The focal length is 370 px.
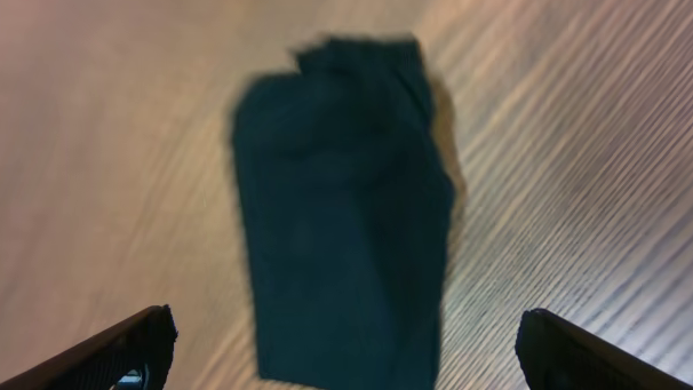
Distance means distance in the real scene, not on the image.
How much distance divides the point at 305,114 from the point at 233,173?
0.068m

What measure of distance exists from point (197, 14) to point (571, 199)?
274mm

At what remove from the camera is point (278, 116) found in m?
0.250

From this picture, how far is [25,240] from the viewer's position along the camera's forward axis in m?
0.338

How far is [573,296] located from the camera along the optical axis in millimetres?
201

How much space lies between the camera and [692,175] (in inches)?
7.16

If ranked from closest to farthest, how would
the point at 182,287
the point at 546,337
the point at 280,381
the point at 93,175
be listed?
the point at 546,337, the point at 280,381, the point at 182,287, the point at 93,175

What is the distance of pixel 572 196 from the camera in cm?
19.9

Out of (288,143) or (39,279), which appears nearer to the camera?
(288,143)

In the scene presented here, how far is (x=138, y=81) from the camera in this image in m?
0.286

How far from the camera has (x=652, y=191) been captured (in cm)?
18.7

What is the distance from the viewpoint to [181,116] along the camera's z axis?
27.5 centimetres

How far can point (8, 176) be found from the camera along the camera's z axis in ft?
1.117

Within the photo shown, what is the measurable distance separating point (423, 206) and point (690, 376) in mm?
157

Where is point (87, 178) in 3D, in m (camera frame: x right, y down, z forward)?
(-0.218, -0.013, 0.309)

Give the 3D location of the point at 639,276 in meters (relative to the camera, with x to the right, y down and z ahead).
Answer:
(0.152, 0.042, 0.191)

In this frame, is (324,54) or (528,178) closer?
(528,178)

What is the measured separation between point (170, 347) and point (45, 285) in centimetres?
33.1

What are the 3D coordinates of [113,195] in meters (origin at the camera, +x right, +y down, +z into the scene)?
(-0.190, 0.000, 0.301)

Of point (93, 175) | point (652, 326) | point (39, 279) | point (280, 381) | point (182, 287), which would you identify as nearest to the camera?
point (652, 326)

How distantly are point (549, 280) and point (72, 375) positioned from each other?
214mm

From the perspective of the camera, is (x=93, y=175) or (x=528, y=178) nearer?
(x=528, y=178)

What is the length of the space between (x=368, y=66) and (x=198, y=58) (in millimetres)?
130
